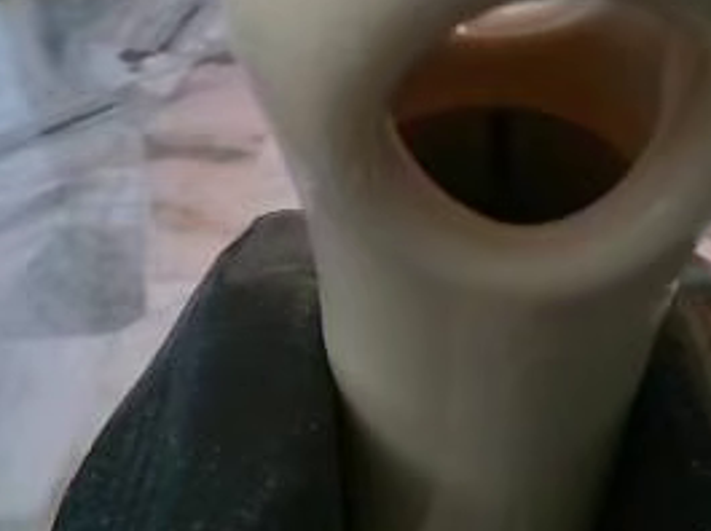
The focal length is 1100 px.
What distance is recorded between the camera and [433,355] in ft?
0.21

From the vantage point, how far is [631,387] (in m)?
0.07

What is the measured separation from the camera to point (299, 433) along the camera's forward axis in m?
0.07

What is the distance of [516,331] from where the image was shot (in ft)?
0.20

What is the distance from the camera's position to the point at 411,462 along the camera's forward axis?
7.1cm

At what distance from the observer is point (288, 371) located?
6.7 centimetres

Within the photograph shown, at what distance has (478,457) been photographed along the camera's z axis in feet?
0.22
